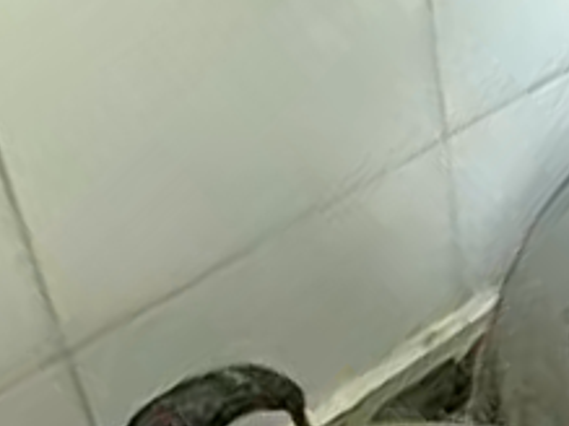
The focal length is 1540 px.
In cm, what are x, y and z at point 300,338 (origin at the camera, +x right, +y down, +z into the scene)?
(0.9, 7.1, 87.0)

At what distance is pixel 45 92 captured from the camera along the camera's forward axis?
2.375 ft

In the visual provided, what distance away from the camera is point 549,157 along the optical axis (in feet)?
3.151

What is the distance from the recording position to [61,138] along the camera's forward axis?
740 mm

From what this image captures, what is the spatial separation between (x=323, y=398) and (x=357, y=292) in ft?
0.213

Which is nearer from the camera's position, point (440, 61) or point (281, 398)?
point (281, 398)

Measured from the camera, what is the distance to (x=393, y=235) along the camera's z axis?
2.913 ft

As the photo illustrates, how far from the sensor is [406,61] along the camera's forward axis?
2.750 ft

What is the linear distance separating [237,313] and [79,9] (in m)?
0.203

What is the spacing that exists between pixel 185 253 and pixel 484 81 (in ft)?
0.651

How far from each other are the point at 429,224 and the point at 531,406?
0.407ft

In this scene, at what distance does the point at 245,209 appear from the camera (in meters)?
0.819

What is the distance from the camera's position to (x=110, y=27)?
0.732 m

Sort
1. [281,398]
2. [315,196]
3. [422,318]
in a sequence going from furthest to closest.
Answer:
[422,318], [315,196], [281,398]

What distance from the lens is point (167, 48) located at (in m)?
0.757

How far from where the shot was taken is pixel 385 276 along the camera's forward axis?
0.895m

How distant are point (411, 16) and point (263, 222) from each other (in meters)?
0.136

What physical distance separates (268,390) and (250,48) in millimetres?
175

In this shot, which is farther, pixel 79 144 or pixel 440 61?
pixel 440 61

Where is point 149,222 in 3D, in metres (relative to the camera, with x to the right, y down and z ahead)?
(-0.068, 0.005, 0.787)

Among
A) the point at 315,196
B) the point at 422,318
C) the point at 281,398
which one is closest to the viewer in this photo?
the point at 281,398

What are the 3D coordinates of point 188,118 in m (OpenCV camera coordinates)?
(-0.048, -0.047, 0.781)

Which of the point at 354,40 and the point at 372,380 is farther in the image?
the point at 372,380
